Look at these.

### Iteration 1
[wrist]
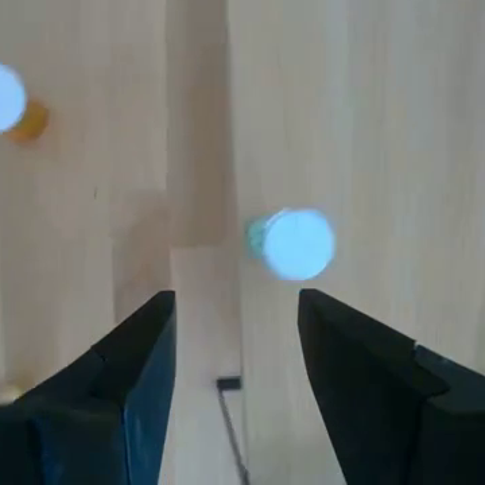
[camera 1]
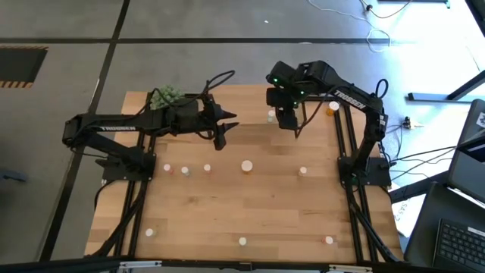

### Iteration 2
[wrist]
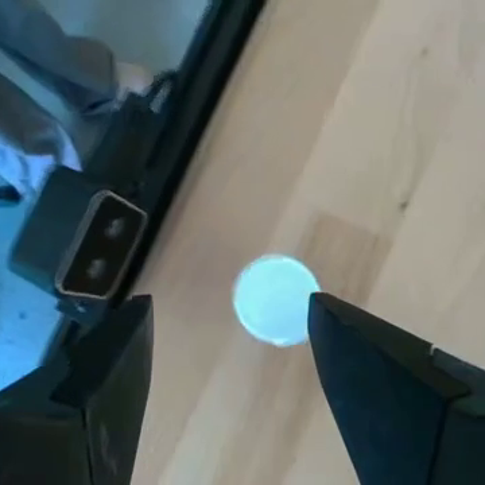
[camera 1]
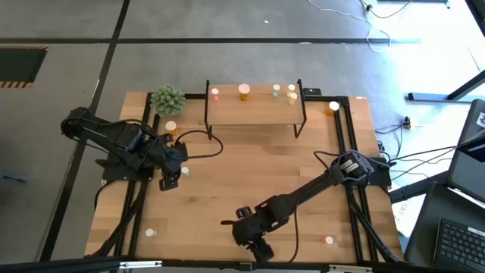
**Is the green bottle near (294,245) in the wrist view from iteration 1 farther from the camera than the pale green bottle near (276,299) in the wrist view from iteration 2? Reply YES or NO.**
YES

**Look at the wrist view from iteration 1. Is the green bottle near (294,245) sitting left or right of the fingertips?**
right

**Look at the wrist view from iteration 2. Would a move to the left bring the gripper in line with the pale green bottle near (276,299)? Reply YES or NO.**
NO

